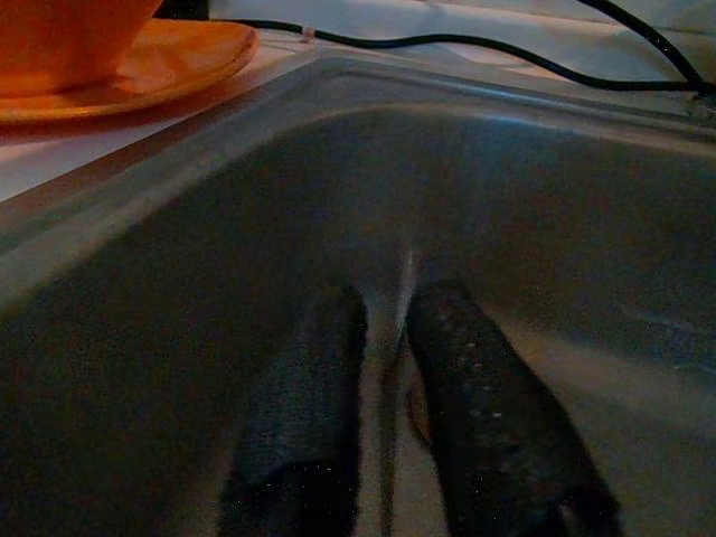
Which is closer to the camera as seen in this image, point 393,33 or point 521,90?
point 521,90

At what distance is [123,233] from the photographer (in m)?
0.144

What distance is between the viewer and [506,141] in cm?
26.1

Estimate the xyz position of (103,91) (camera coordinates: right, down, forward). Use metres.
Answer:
(-0.124, -0.086, 0.220)

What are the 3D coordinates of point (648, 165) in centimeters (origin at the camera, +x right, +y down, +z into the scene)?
(16.2, -5.6, 24.8)

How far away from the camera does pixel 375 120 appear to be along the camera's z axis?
25.6 cm

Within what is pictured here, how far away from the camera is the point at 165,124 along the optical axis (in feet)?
0.665

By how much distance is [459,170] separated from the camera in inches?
10.76

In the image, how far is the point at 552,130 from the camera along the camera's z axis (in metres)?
0.253

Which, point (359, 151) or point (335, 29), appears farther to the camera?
point (335, 29)

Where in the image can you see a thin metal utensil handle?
(404,293)

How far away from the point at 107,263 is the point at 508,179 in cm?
22.0

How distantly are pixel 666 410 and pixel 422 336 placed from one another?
0.309 metres

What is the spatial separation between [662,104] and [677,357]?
0.551ft

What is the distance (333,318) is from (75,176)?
0.130m

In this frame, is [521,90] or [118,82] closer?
[118,82]

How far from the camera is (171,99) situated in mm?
199

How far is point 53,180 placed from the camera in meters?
0.155
